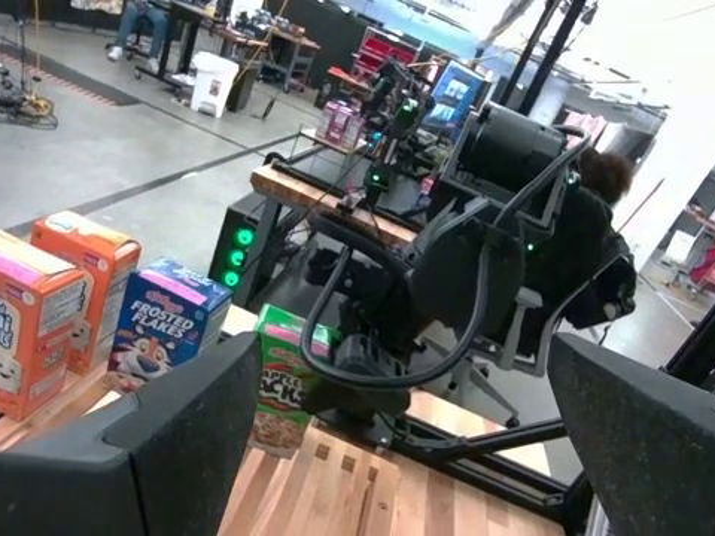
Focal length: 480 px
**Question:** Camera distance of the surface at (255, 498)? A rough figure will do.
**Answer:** Roughly 0.4 meters.

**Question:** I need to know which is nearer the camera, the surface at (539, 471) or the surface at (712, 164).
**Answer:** Pretty sure it's the surface at (539, 471).

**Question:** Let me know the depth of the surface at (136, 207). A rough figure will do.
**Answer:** Around 2.8 meters.

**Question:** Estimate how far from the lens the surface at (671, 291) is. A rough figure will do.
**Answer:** Close to 4.8 meters.

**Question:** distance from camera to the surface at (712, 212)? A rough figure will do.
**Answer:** About 4.5 meters from the camera.

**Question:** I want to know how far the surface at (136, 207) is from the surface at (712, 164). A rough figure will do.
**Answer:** Around 4.9 meters.

